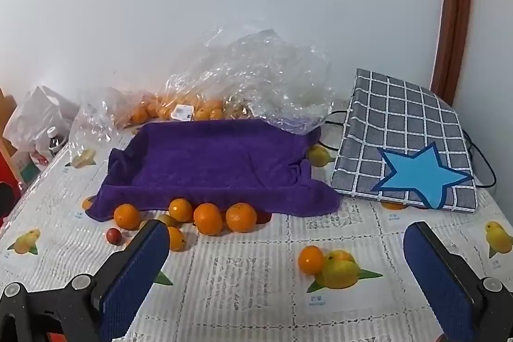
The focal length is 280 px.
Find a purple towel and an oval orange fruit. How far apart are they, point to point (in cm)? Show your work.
Purple towel: at (221, 162), depth ≈ 49.0 cm
Oval orange fruit: at (208, 218), depth ≈ 34.4 cm
Offset across the image ≈ 6.4 cm
Depth offset = 49.0 − 34.4 = 14.6 cm
Distance = √(offset across the image² + depth offset²) = √(6.4² + 14.6²) = 15.9 cm
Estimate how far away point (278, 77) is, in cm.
57.9
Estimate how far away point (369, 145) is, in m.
0.493
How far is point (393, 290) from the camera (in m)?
0.274
